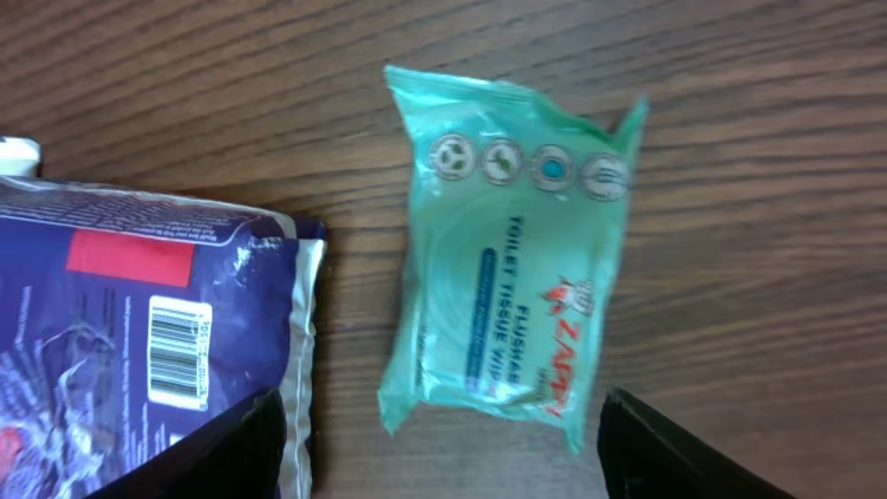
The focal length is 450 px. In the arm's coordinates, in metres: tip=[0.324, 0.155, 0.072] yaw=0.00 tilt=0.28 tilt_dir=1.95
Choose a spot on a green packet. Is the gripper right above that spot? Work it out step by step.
Green packet: at (521, 187)
Where the gripper would land: (456, 327)
Error right in the picture ≈ 0.019 m
Error up in the picture ≈ 0.045 m
Picture right, in the arm's axes = (cos(yaw), sin(yaw)) = (cos(0.00), sin(0.00)) = (1.000, 0.000)
Picture up, in the arm's axes = (-sin(yaw), cos(yaw)) = (0.000, 1.000)
Move = error right × picture right + error up × picture up = 0.019 × (1.000, 0.000) + 0.045 × (0.000, 1.000) = (0.019, 0.045) m
New position = tip + move = (0.324, 0.155) + (0.019, 0.045) = (0.343, 0.200) m
Distance to move = √(0.019² + 0.045²) = 0.049 m
Lined up (within 0.02 m)? 0.049 ≥ 0.02, so no
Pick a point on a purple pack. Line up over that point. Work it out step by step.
Purple pack: at (158, 283)
Where the gripper would land: (456, 327)
Error right in the picture ≈ -0.082 m
Error up in the picture ≈ 0.019 m
Picture right, in the arm's axes = (cos(yaw), sin(yaw)) = (cos(0.00), sin(0.00)) = (1.000, 0.000)
Picture up, in the arm's axes = (-sin(yaw), cos(yaw)) = (0.000, 1.000)
Move = error right × picture right + error up × picture up = -0.082 × (1.000, 0.000) + 0.019 × (0.000, 1.000) = (-0.082, 0.019) m
New position = tip + move = (0.324, 0.155) + (-0.082, 0.019) = (0.242, 0.174) m
Distance to move = √((-0.082)² + 0.019²) = 0.084 m
Lined up already (within 0.02 m)? 0.084 ≥ 0.02, so no
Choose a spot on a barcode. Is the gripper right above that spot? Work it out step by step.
Barcode: at (180, 318)
Where the gripper would land: (456, 327)
Error right in the picture ≈ -0.076 m
Error up in the picture ≈ 0.009 m
Picture right, in the arm's axes = (cos(yaw), sin(yaw)) = (cos(0.00), sin(0.00)) = (1.000, 0.000)
Picture up, in the arm's axes = (-sin(yaw), cos(yaw)) = (0.000, 1.000)
Move = error right × picture right + error up × picture up = -0.076 × (1.000, 0.000) + 0.009 × (0.000, 1.000) = (-0.076, 0.009) m
New position = tip + move = (0.324, 0.155) + (-0.076, 0.009) = (0.248, 0.164) m
Distance to move = √((-0.076)² + 0.009²) = 0.077 m
Lined up (within 0.02 m)? 0.077 ≥ 0.02, so no
